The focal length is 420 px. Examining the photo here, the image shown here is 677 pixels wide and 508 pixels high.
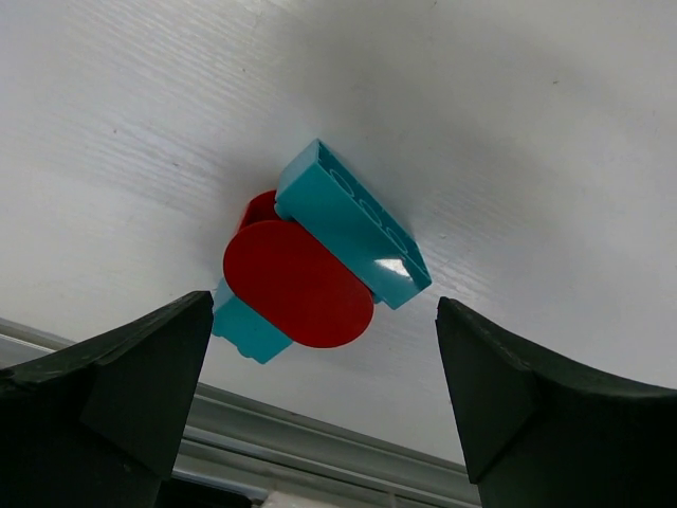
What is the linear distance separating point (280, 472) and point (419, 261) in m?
0.185

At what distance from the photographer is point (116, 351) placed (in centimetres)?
9.0

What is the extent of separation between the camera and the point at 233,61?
14.4 centimetres

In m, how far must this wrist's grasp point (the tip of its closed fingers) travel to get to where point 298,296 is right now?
0.011

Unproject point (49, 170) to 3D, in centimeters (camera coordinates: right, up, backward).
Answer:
(-11.4, 3.4, -16.2)

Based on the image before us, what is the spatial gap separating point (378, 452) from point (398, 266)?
16.9 centimetres

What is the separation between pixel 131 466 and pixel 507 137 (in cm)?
16.1

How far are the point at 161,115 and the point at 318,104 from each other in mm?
58

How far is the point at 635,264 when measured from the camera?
0.624ft

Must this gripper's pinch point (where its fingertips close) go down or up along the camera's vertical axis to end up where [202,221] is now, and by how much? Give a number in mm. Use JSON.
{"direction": "up", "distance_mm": 32}

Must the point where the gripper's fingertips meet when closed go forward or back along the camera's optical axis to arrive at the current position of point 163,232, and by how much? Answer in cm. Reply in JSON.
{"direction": "forward", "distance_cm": 2.6}

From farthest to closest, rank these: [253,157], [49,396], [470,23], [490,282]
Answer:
[490,282], [253,157], [470,23], [49,396]

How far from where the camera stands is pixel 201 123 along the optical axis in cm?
15.4

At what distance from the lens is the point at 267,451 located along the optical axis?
257 millimetres

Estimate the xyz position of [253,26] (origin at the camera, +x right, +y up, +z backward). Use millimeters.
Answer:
(-29, 78, -139)

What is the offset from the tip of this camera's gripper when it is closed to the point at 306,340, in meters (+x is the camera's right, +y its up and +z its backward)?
(-0.007, -0.016, -0.017)

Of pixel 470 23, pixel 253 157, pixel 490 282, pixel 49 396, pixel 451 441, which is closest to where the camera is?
pixel 49 396

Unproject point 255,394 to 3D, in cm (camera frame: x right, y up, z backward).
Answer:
(-4.5, -7.4, -22.4)

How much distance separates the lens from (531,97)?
15.3 cm

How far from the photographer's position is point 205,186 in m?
0.166

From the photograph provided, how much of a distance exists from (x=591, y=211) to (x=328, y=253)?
0.117m

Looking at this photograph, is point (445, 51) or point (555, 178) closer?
point (445, 51)

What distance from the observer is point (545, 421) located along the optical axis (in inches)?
2.79

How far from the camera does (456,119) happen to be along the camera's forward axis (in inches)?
6.13

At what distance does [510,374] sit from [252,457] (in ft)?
0.726

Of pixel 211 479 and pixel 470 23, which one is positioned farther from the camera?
pixel 211 479

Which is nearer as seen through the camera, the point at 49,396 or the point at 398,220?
the point at 49,396
